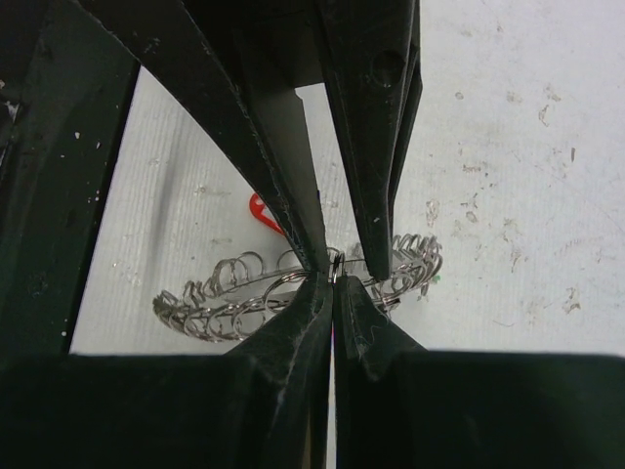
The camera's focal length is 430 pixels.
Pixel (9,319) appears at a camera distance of 27 centimetres.
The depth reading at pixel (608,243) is 33 centimetres.
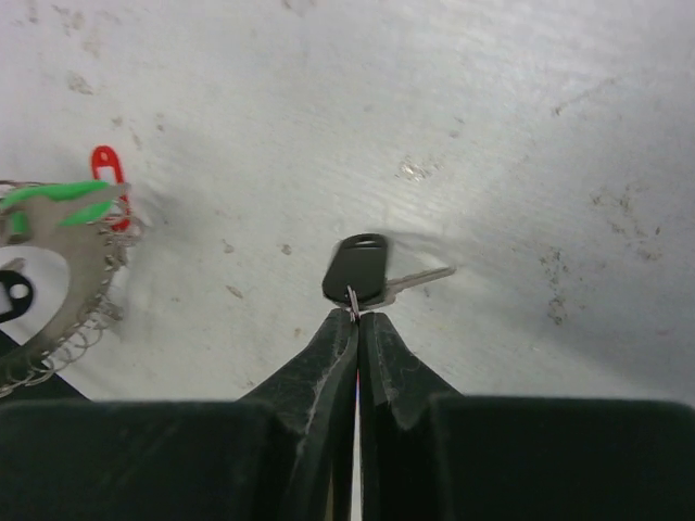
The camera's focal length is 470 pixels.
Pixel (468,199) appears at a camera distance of 18 centimetres.
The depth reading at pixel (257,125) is 22 centimetres.
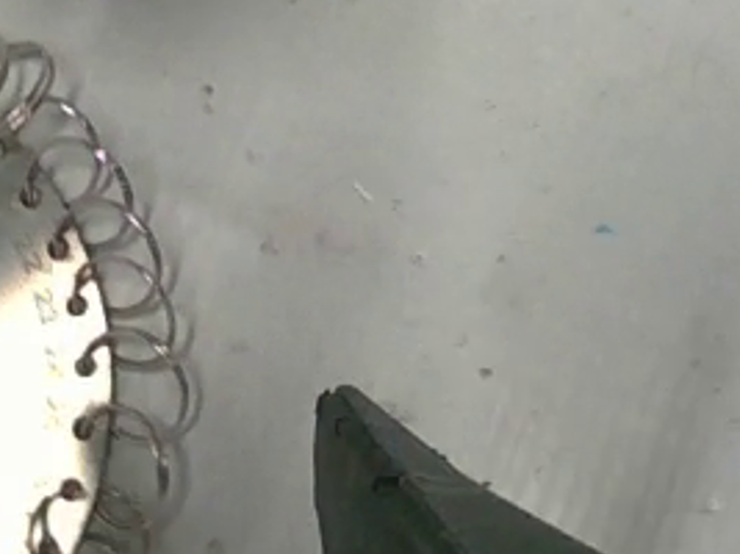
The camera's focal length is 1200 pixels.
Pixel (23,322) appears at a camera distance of 22 centimetres.
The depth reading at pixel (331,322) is 23 centimetres.
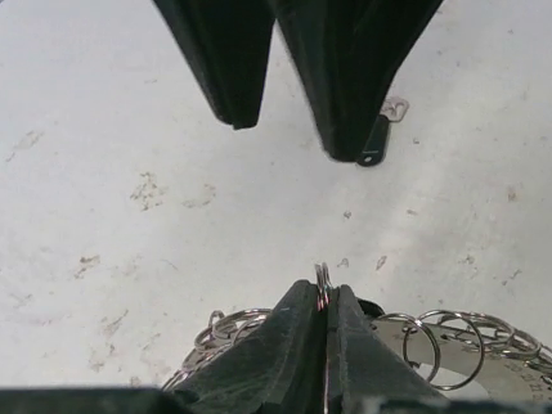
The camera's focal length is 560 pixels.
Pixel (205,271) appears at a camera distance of 38 centimetres.
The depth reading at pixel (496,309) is 31 centimetres.
